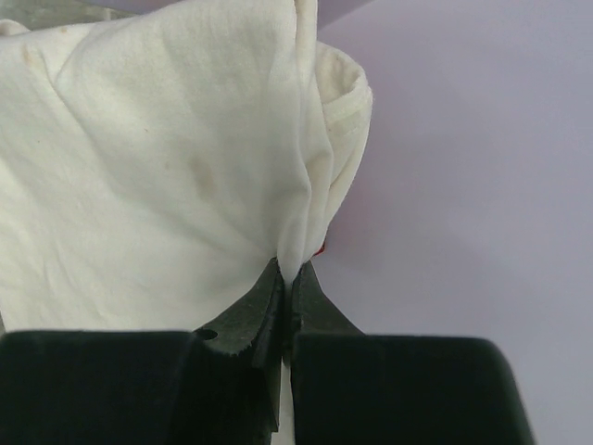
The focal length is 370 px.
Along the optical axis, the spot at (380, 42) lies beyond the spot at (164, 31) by 7.1 in.
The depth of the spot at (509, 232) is 10.7 in.
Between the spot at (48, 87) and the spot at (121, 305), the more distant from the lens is the spot at (121, 305).
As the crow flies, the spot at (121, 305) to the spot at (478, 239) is 10.3 in.
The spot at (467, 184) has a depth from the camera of 11.5 in.
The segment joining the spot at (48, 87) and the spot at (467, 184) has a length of 11.2 in.
